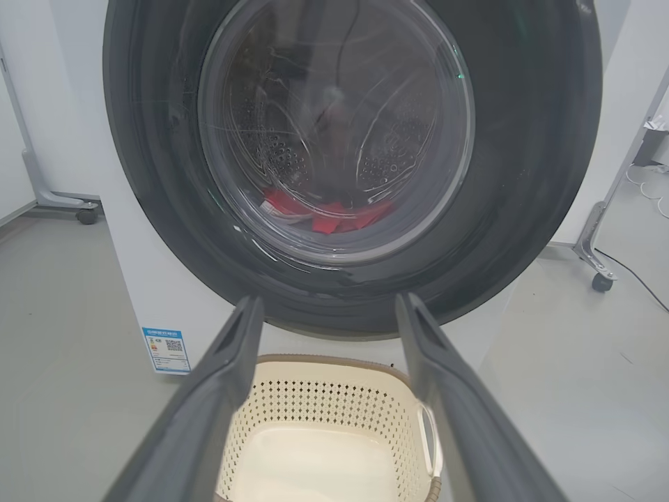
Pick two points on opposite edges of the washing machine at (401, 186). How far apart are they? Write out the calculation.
True span ≈ 49.3 cm
Edge pixels: (100, 186), (578, 186)
Span in the image = 578 - 100 = 478 px
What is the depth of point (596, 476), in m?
0.497
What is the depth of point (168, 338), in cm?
52.4
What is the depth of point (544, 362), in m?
0.693
